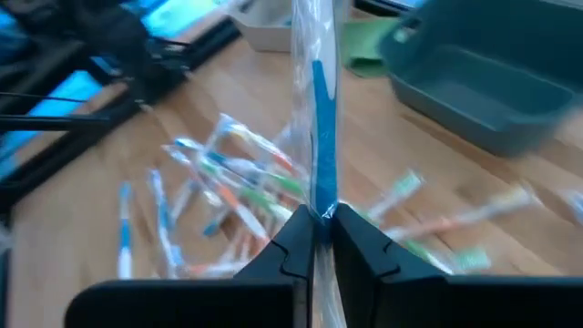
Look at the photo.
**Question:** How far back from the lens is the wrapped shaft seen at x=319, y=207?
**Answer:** roughly 93 mm

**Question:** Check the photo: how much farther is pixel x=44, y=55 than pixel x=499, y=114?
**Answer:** roughly 407 mm

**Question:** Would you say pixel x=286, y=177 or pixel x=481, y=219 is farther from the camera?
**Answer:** pixel x=286, y=177

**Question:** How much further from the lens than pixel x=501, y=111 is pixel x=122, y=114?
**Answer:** roughly 239 mm

